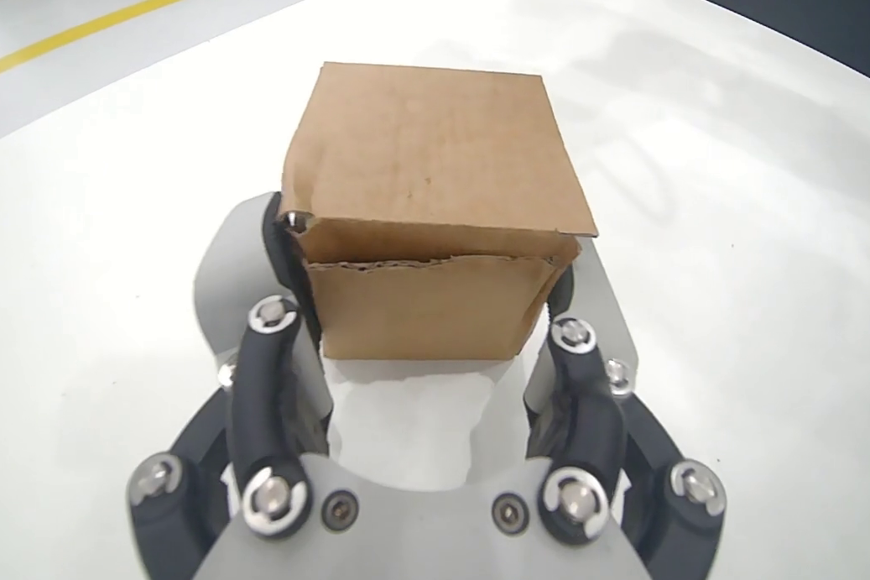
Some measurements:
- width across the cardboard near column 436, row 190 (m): 0.076
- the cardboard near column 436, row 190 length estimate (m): 0.107
